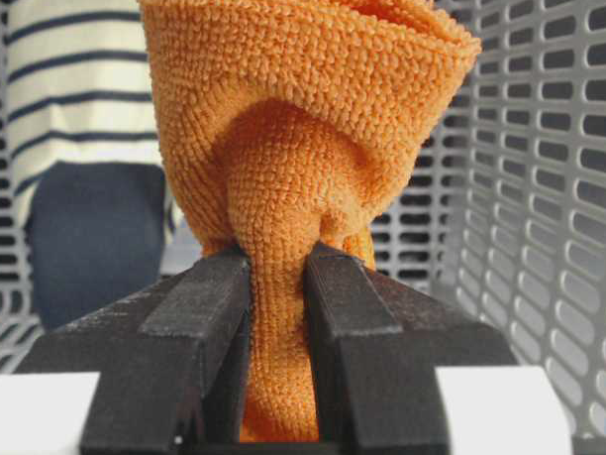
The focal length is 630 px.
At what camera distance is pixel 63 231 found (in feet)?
1.124

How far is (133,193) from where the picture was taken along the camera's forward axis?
1.130 feet

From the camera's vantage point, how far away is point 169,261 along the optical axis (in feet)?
1.293

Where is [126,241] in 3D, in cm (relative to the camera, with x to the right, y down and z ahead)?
(-9.7, 0.8, 34.5)

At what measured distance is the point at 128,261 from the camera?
1.137 ft

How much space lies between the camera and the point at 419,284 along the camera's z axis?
1.648 feet

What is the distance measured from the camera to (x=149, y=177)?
0.347 metres

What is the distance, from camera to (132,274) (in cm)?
34.7

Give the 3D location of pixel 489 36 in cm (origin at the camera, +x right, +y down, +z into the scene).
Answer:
(11.8, -12.1, 39.9)

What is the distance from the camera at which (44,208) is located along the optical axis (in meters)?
0.343

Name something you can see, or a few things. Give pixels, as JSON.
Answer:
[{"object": "orange cloth", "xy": [293, 139]}]
